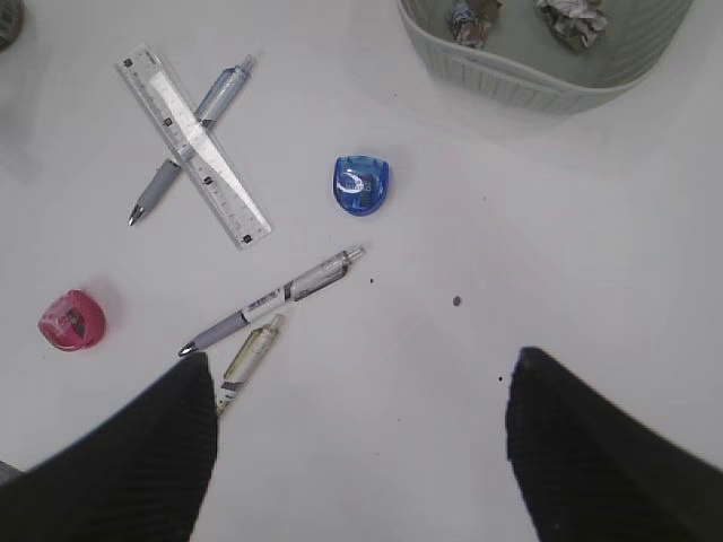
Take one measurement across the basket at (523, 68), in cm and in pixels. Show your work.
Real size ≈ 12.7 cm
Opposite edges: (421, 57), (660, 57)
Size in pixels = 660 − 421 = 239 px
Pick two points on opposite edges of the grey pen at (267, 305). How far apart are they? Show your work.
Real size ≈ 15.0 cm
Opposite edges: (181, 355), (364, 251)
Size in pixels = √((364 − 181)² + (355 − 251)²) = 210 px
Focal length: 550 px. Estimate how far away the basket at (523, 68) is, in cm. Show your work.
Distance from the camera = focal length × real size ÷ size in pixels = 550 × 12.7 ÷ 239 = 29.2 cm
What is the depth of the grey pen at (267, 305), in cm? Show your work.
Distance from the camera = focal length × real size ÷ size in pixels = 550 × 15.0 ÷ 210 = 39.3 cm
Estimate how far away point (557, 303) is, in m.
0.369
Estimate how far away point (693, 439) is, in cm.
35.4
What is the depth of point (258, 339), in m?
0.386
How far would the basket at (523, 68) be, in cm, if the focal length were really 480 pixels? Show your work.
Distance from the camera = focal length × real size ÷ size in pixels = 480 × 12.7 ÷ 239 = 25.5 cm
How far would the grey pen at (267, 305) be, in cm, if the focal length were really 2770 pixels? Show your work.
Distance from the camera = focal length × real size ÷ size in pixels = 2770 × 15.0 ÷ 210 = 197.9 cm
